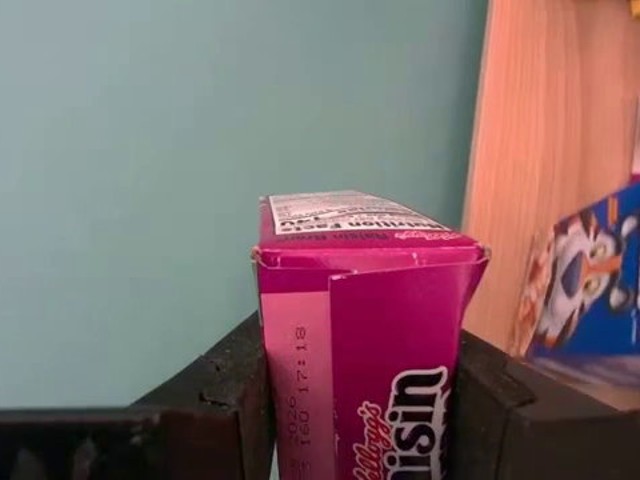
Operator: If you measured from the camera, would the spot at pixel [378, 446] or the spot at pixel [258, 127] be closer?
Robot: Going with the spot at pixel [378, 446].
Operator: Report the depth value at the spot at pixel [116, 20]. (Unit: centimetres)
Robot: About 31.5 cm from the camera.
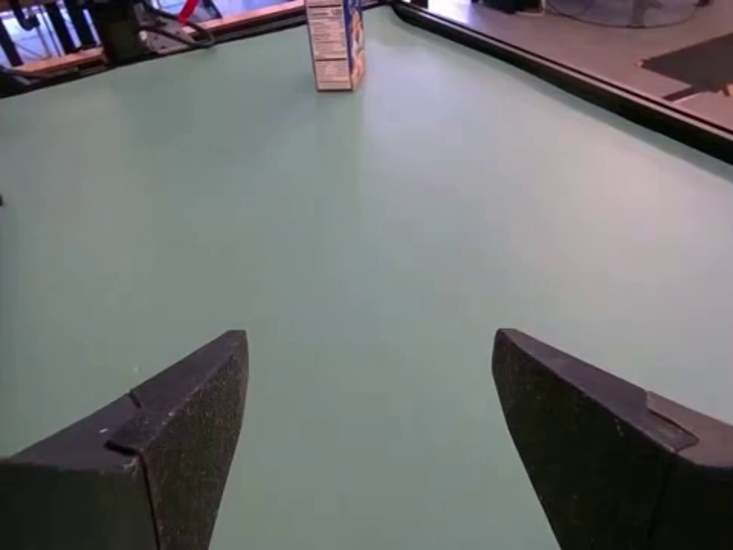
Operator: If you measured from the camera, would the spot at pixel [435, 177] or the spot at pixel [544, 350] be closer?
Robot: Going with the spot at pixel [544, 350].
Operator: Report the depth value at the spot at pixel [703, 488]. (Unit: centimetres)
Robot: About 6.4 cm from the camera.
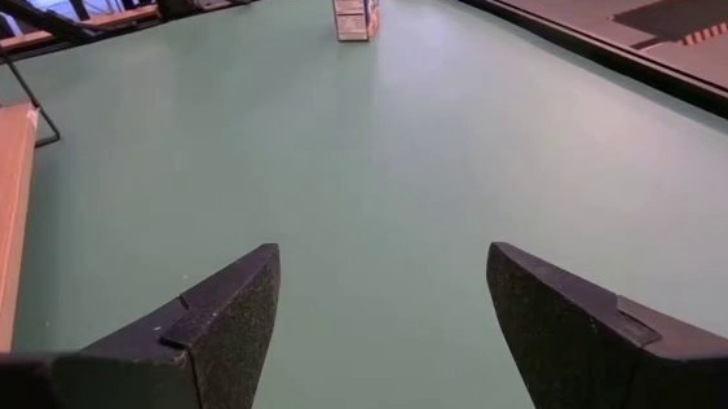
Operator: If you measured from the camera, would the spot at pixel [444, 250] or the spot at pixel [305, 386] be closer?
Robot: Going with the spot at pixel [305, 386].
Operator: Report the depth value at the spot at pixel [577, 136]. (Unit: centimetres)
Robot: About 36.1 cm from the camera.
